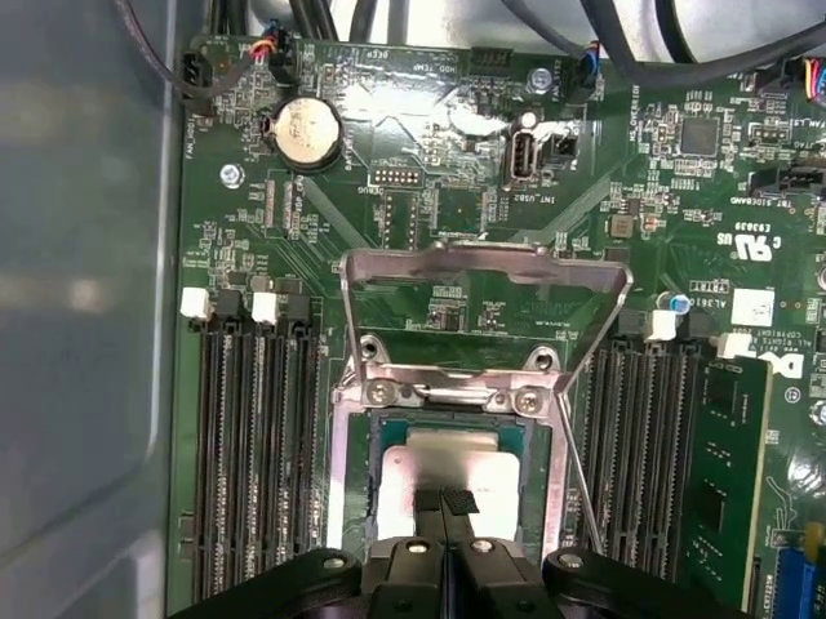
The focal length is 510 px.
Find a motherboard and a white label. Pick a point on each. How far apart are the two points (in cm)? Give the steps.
Motherboard: at (385, 328), depth ≈ 16.7 cm
White label: at (753, 306), depth ≈ 16.6 cm
Difference in the image plane ≈ 12.1 cm
Depth difference = 16.7 − 16.6 = 0.1 cm
Total distance = √(difference in the image plane² + depth difference²) = √(12.1² + 0.1²) = 12.1 cm
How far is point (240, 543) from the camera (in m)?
0.169
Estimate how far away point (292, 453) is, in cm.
16.7
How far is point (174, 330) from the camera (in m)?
0.165
